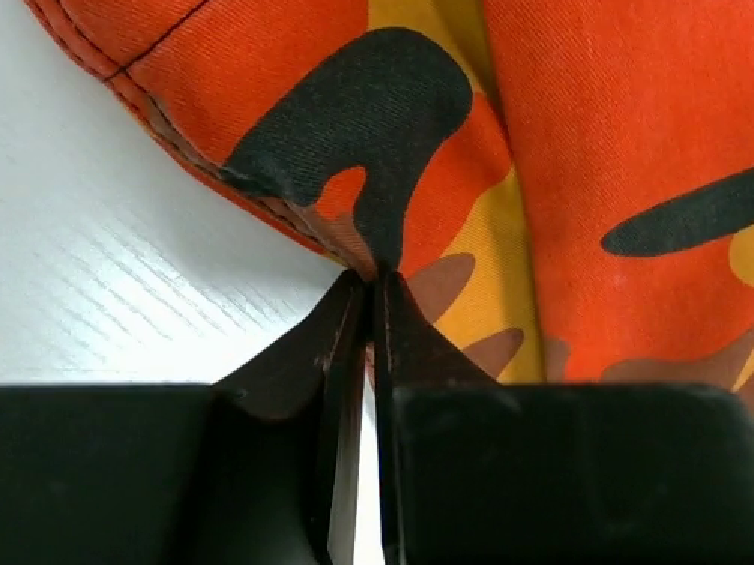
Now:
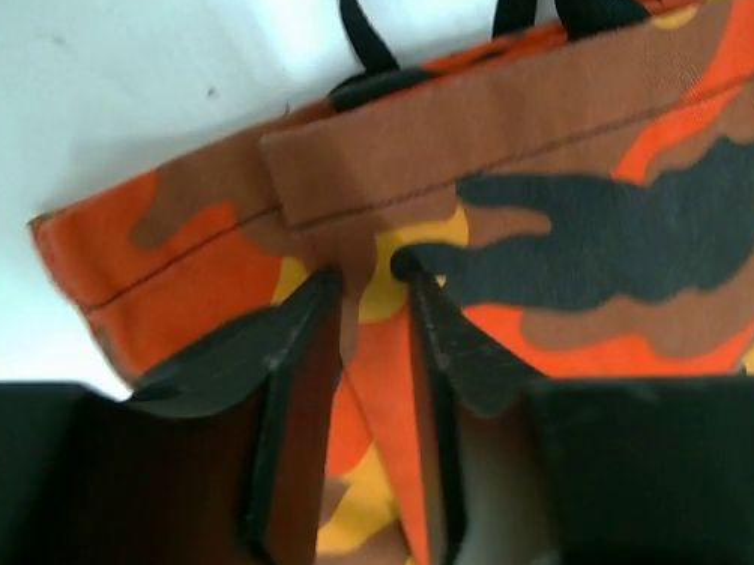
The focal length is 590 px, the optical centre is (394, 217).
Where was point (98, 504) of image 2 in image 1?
on the gripper
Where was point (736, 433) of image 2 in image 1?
on the gripper
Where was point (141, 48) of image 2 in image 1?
out of view
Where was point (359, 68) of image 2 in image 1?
out of view
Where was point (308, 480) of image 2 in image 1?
on the gripper
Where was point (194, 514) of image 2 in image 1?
on the gripper
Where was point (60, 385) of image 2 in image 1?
on the gripper
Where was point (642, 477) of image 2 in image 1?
on the gripper
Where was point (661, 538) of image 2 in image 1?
on the gripper
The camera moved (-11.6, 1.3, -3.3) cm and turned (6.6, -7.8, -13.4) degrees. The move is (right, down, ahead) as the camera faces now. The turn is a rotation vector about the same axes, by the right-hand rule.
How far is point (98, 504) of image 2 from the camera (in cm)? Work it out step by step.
Match in image 1: it moves with the camera, so can't triangulate
Estimated depth ≈ 4.0 cm
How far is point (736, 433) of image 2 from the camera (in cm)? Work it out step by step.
Match in image 1: it moves with the camera, so can't triangulate
Estimated depth ≈ 3.2 cm
